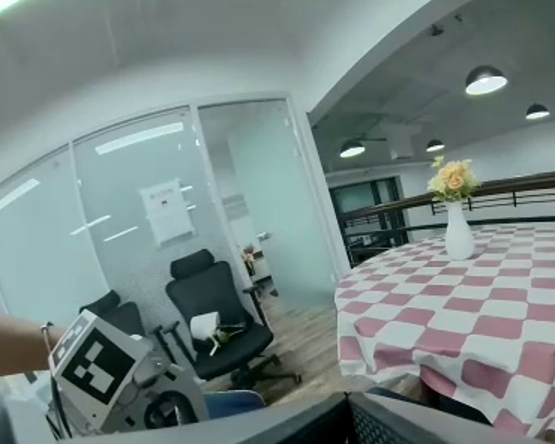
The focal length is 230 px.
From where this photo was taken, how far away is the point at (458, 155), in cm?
490.5cm.
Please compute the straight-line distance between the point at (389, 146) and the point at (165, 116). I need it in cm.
447.0cm.
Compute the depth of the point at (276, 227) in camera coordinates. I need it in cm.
263.0cm.
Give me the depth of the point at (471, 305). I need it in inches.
13.1in.
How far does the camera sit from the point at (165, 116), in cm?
206.0cm.
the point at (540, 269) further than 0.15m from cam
Yep.
